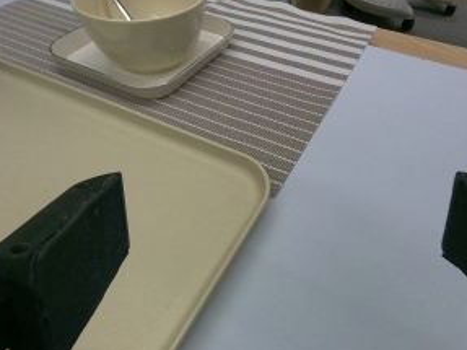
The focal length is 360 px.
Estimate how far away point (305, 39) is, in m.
0.404
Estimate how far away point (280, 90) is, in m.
0.337
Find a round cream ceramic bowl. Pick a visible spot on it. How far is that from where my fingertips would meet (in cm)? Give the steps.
Where the fingertips would meet: at (281, 184), depth ≈ 11.2 cm
Round cream ceramic bowl: at (147, 43), depth ≈ 30.3 cm
Forward = object depth - fingertip depth = 30.3 - 11.2 = 19.1 cm
Right of the fingertips ≈ -10.0 cm
Down from the fingertips ≈ -11.0 cm
Straight-line distance = sqrt(forward^2 + right^2 + down^2) = sqrt(19.1^2 + (-10.0)^2 + (-11.0)^2) = 24.2 cm
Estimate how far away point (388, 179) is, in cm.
26.3
